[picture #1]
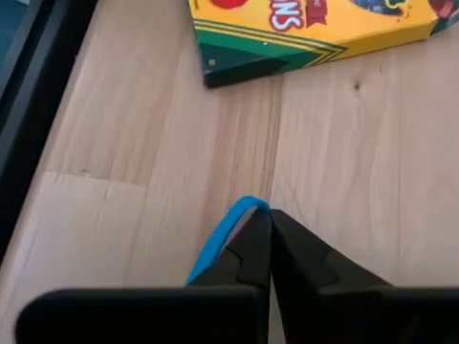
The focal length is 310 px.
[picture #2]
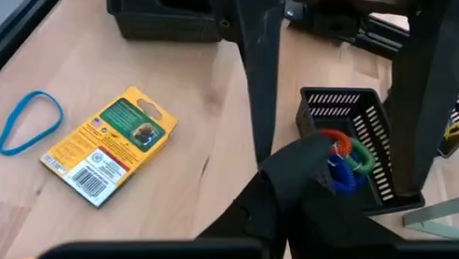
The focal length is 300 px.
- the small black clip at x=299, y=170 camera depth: 8.7 centimetres
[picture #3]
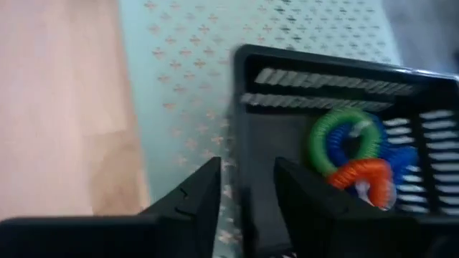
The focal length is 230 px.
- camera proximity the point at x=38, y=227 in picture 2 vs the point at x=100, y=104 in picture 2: the point at x=38, y=227 in picture 2
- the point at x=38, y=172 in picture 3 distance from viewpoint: 23.2 centimetres
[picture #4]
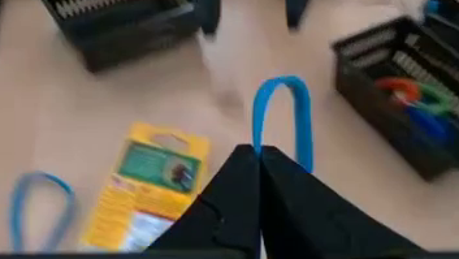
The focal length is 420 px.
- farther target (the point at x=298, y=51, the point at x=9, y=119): the point at x=298, y=51
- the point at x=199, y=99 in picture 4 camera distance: 40.0 centimetres
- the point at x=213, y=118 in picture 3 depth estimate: 14.0 centimetres
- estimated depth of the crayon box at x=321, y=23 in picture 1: 12.2 centimetres
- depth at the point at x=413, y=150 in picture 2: 8.8 centimetres
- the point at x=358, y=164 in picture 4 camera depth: 37.9 centimetres
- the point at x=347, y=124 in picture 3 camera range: 14.3 centimetres
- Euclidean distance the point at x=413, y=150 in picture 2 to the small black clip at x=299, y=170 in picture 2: 3.6 centimetres
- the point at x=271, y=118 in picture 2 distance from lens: 9.5 centimetres
